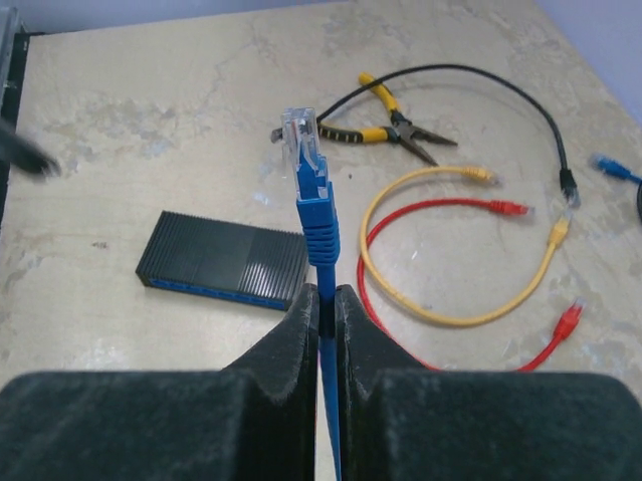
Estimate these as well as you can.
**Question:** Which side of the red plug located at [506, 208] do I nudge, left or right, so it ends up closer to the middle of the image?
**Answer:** right

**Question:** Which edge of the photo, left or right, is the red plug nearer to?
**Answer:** right

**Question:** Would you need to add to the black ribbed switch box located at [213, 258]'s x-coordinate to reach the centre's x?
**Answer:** yes

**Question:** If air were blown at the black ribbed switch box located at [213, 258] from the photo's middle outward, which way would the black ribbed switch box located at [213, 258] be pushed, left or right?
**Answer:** left

